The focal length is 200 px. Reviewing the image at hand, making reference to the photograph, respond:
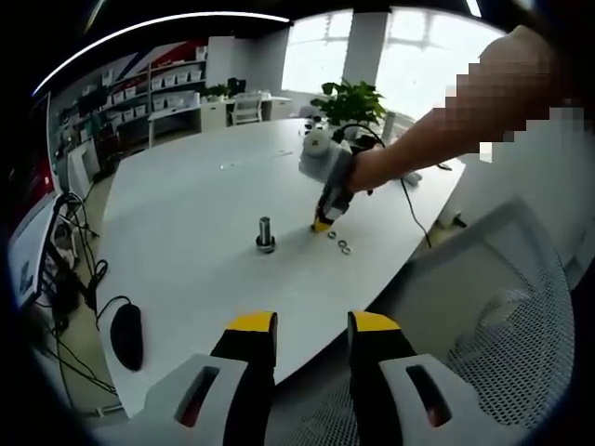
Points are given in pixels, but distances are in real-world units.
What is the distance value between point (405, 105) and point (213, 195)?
2.447 meters

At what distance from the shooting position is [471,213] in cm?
158.5

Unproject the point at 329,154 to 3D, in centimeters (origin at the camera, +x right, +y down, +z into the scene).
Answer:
(3.1, -10.1, 26.8)

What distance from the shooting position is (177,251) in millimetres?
321

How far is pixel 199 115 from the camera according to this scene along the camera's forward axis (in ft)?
8.554

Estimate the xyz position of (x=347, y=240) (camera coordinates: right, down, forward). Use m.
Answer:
(0.083, 0.032, 0.405)

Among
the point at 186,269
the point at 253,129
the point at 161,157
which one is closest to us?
the point at 186,269

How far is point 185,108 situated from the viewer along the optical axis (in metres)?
2.424

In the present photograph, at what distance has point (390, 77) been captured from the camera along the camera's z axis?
181.8 centimetres

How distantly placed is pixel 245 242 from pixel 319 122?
2.696 feet

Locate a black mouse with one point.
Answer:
(126, 334)

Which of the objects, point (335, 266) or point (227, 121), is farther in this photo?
point (227, 121)

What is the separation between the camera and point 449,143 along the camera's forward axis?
197 millimetres

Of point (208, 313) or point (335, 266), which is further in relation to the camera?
point (335, 266)

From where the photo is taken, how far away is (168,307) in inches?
9.26

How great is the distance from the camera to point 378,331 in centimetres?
7.9

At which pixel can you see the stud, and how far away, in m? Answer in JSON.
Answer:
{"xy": [265, 232], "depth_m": 0.336}

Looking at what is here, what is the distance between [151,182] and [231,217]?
383mm

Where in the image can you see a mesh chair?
(507, 307)

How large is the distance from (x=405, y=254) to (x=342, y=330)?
0.762ft
